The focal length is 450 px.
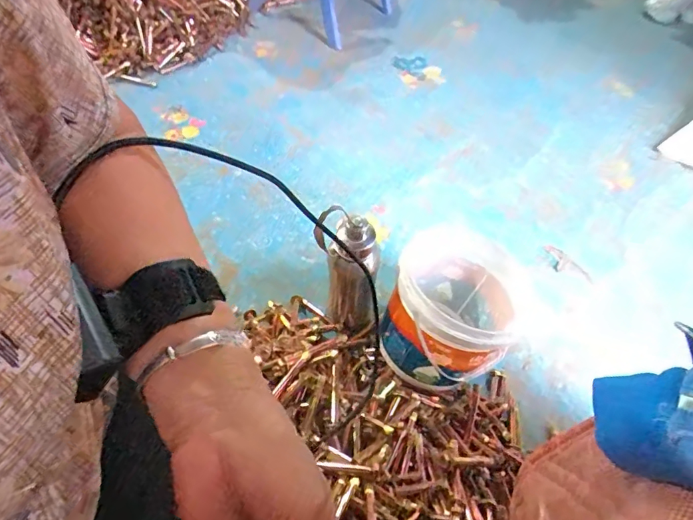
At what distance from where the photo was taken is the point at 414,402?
72.3cm

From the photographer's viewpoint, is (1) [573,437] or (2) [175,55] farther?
(2) [175,55]

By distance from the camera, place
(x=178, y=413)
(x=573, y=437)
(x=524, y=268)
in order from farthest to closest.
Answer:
1. (x=524, y=268)
2. (x=573, y=437)
3. (x=178, y=413)

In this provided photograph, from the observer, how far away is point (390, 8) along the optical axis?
1.488 meters

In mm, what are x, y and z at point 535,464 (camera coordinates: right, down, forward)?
(224, 242, 537)

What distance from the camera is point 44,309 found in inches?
7.51

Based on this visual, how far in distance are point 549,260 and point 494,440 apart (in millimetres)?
458

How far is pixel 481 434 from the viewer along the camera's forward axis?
0.715 meters

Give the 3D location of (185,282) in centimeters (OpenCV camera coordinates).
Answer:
(-8.9, 1.2, 25.1)

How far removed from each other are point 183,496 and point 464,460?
530 millimetres

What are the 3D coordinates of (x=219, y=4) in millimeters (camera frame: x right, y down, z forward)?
(-359, -718, 1277)

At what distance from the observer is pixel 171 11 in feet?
3.845

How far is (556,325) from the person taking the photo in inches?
35.96

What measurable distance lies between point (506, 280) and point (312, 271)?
371 millimetres

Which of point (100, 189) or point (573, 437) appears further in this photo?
point (573, 437)

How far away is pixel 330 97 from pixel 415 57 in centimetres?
28.7

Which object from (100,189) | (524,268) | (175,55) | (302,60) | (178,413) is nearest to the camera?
(178,413)

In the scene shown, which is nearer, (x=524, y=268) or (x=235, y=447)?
(x=235, y=447)

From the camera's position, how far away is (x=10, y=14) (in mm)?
191

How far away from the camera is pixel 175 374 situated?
0.767ft

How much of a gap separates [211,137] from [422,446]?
85.2 centimetres

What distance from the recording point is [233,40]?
4.279 ft

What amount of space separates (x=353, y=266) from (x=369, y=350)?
220 mm
